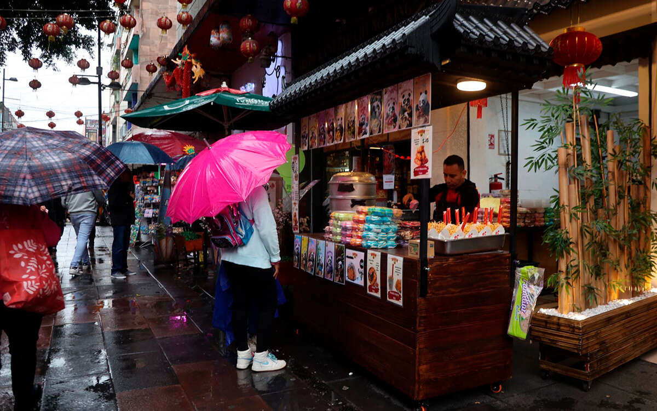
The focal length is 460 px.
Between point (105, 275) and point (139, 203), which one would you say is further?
point (139, 203)

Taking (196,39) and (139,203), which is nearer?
(196,39)

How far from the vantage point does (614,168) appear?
483 cm

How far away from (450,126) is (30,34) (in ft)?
50.5

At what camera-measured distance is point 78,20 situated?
1547cm

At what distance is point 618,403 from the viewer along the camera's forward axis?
4062mm

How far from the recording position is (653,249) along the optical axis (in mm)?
5180

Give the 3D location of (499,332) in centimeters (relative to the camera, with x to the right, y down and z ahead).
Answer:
(157, 116, 424)

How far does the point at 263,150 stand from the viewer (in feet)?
15.0

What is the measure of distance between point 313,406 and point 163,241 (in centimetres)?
846

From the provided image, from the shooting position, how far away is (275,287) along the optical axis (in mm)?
4801

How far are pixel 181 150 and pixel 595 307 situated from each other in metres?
10.2

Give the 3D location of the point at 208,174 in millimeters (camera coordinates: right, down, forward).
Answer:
(-1096, -283, 4246)

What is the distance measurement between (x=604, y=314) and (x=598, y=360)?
1.52 feet

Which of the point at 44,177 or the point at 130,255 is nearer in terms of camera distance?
the point at 44,177

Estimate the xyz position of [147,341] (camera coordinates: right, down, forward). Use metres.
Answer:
(-2.27, 1.70, 5.81)

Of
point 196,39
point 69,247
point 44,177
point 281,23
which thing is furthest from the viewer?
point 69,247

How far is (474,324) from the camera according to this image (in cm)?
409

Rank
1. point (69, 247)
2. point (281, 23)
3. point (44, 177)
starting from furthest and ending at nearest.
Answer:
point (69, 247) > point (281, 23) > point (44, 177)

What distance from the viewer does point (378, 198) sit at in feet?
25.3

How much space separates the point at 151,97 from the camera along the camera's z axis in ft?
59.6

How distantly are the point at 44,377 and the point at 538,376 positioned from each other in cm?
498

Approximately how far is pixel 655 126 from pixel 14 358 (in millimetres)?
6851
